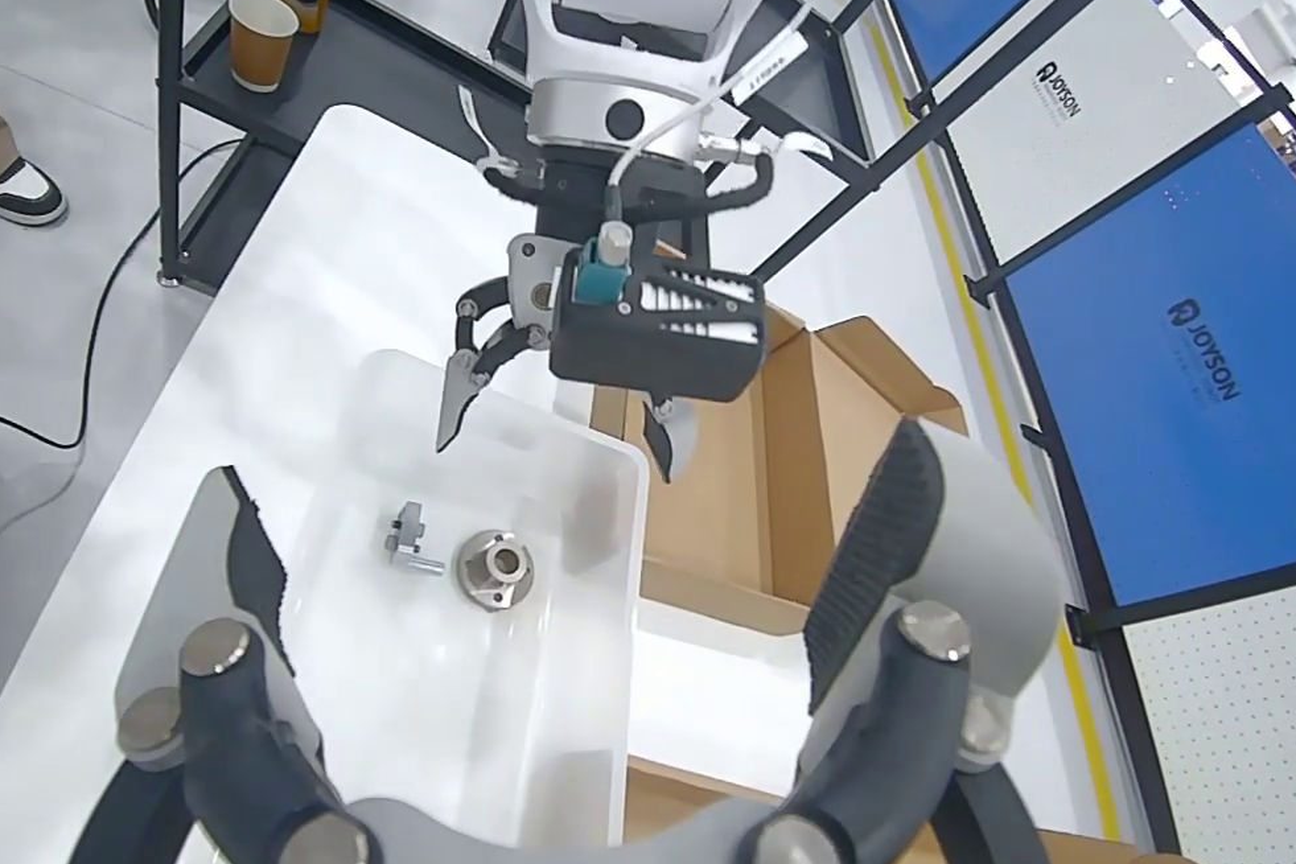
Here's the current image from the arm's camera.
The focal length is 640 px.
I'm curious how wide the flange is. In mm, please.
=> 49
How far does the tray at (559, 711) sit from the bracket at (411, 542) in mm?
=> 139
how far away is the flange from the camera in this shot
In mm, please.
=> 415
